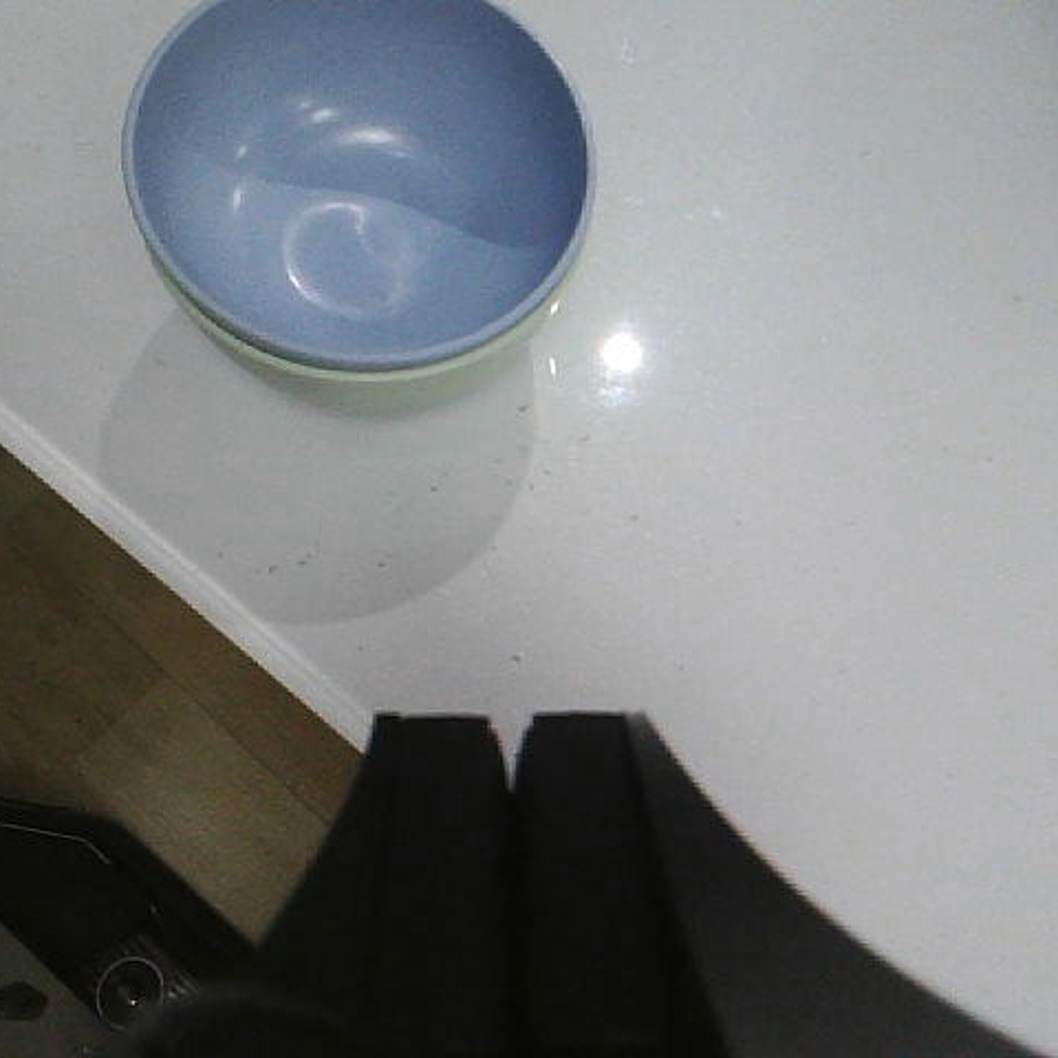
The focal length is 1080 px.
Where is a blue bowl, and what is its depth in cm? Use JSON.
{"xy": [358, 175], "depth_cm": 37.3}
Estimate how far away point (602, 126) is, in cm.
42.1
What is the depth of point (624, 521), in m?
0.352
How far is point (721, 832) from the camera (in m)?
0.091
